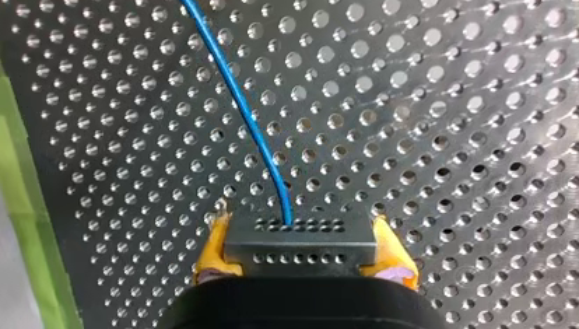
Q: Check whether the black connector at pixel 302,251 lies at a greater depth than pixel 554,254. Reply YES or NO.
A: NO.
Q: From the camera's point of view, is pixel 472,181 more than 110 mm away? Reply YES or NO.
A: YES.
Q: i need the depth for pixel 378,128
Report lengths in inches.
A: 10.1 in.
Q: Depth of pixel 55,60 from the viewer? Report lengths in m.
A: 0.296 m.
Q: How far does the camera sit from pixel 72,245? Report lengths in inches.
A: 13.5 in.
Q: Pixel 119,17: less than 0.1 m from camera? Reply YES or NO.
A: NO.
